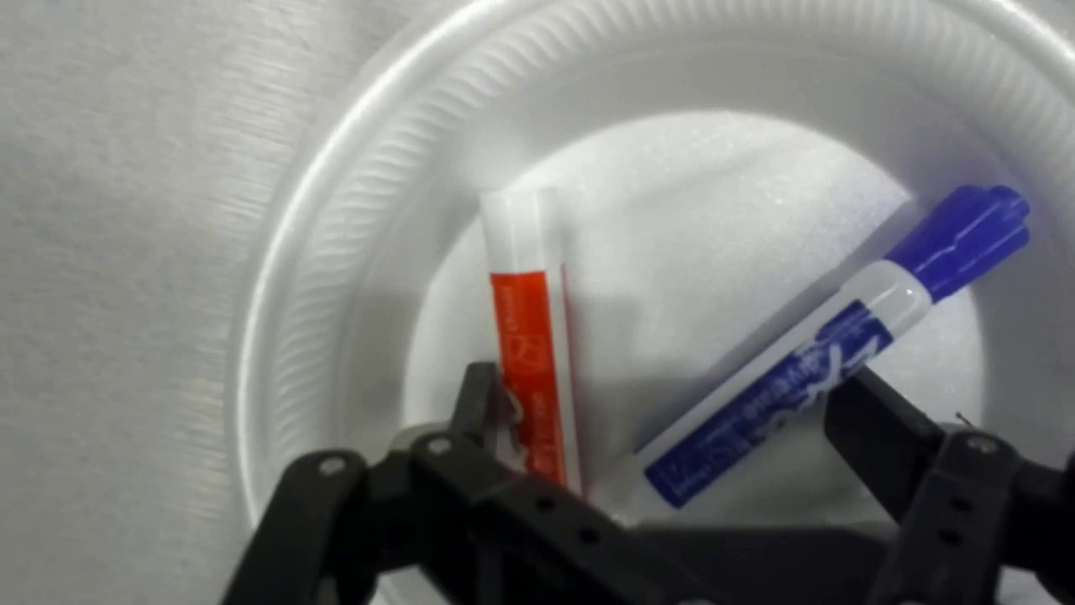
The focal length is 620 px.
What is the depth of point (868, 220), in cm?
15.4
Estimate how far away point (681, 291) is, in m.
0.157
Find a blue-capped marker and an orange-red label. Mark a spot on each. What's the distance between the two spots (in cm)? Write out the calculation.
Blue-capped marker: pixel (972, 232), depth ≈ 13.4 cm
Orange-red label: pixel (521, 291), depth ≈ 14.5 cm
Difference in the image plane ≈ 9.9 cm
Depth difference = 14.5 - 13.4 = 1.1 cm
Straight-line distance = √(difference in the image plane² + depth difference²) = √(9.9² + 1.1²) = 10.0 cm
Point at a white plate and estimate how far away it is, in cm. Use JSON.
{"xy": [752, 131], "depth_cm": 14.9}
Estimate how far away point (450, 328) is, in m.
0.160
